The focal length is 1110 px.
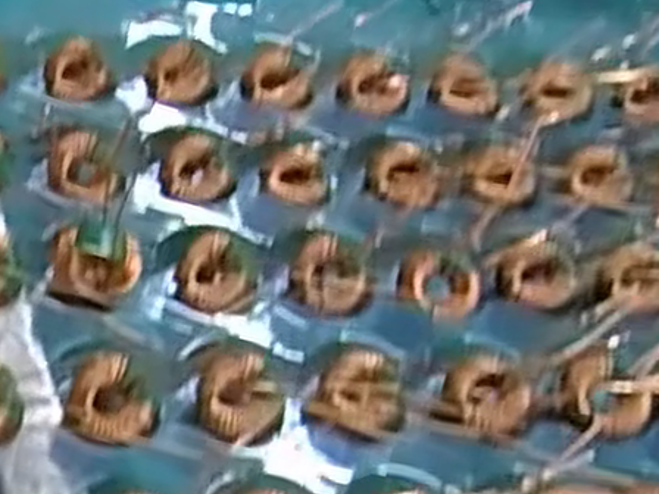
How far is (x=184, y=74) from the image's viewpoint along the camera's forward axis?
33.1cm

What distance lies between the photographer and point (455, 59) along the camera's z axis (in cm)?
37.6

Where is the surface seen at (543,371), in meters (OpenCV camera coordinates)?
(0.053, 0.032, 0.310)

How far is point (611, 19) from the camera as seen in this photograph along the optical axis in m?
0.410

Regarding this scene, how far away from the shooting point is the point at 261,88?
0.343 metres

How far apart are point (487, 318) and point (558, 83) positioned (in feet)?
0.328

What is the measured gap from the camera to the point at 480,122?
14.41 inches

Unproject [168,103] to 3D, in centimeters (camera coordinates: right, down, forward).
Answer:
(-4.9, -4.3, 33.3)

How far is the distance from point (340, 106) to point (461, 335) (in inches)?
3.29

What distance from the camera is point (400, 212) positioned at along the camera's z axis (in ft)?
1.091

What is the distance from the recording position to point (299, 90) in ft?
1.128

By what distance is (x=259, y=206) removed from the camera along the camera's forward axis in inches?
12.63

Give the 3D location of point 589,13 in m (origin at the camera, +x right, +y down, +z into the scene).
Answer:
(0.087, -0.082, 0.413)

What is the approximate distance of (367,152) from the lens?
34.2cm
